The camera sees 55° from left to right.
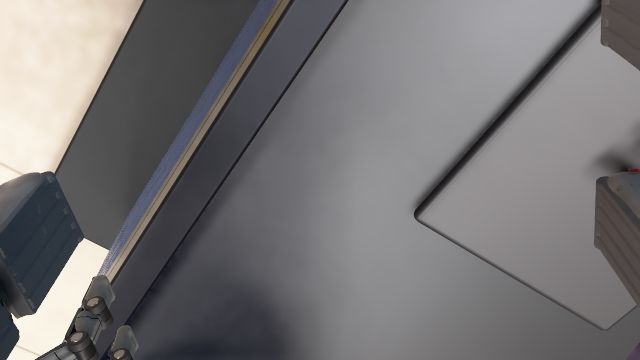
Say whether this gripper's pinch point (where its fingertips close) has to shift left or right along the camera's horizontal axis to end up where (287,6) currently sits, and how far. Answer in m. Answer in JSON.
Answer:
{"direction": "left", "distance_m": 0.027}

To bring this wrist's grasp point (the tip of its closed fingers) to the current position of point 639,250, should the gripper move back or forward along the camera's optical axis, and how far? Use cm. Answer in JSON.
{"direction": "back", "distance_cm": 1.8}

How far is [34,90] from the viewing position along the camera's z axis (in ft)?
5.184

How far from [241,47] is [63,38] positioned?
667 mm

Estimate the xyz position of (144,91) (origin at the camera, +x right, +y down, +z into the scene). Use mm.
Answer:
(-430, -217, 1502)

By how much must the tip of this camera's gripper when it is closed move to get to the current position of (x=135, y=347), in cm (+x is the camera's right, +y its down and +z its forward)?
(-15.1, 14.2, 35.4)

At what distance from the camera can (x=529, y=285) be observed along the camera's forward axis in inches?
27.88

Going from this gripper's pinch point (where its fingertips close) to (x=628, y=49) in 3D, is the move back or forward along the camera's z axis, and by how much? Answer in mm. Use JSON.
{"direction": "back", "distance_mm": 30}

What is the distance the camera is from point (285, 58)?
520mm

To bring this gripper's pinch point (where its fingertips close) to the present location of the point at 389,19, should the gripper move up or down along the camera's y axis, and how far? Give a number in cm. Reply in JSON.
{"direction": "up", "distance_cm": 14.5}

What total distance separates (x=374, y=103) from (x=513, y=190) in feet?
0.573

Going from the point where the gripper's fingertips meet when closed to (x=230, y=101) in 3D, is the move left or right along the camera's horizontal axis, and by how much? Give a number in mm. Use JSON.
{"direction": "left", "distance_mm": 79}

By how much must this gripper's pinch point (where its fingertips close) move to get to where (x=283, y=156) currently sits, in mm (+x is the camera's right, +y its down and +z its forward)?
(-39, -20, 500)

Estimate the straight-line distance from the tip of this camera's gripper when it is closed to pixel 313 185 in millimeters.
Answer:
517

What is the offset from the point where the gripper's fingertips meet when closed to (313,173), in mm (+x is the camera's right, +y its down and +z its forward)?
(-7, -2, 510)

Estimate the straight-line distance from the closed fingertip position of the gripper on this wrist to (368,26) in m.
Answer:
0.453

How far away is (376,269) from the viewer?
72.1 centimetres

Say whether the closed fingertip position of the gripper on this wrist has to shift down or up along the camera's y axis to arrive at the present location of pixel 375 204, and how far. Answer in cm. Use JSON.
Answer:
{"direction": "down", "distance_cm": 3.2}

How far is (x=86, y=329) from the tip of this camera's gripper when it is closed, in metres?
0.346

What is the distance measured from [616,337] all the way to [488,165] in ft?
1.066
